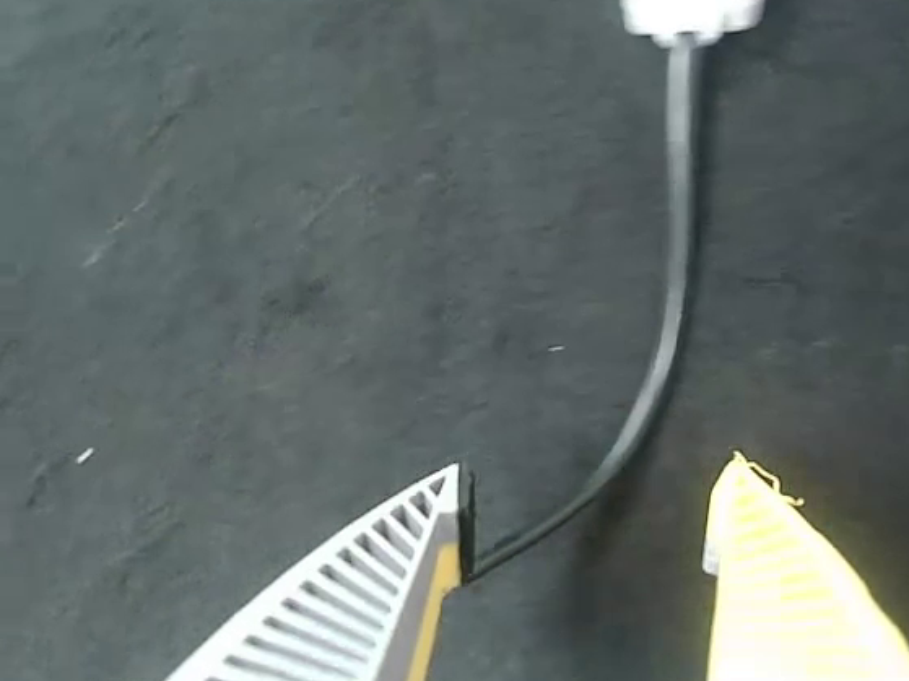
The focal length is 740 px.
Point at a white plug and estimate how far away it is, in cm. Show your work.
Pixel: (662, 7)
Opposite edges: (623, 10), (761, 10)
Span in pixels = 761 - 623 = 138 px
Actual span ≈ 3.0 cm
Distance from the camera = focal length × actual span / span in pixels = 740 × 3.0 / 138 = 16.1 cm
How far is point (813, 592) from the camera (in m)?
0.090
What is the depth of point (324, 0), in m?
0.189
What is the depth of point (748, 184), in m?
0.156
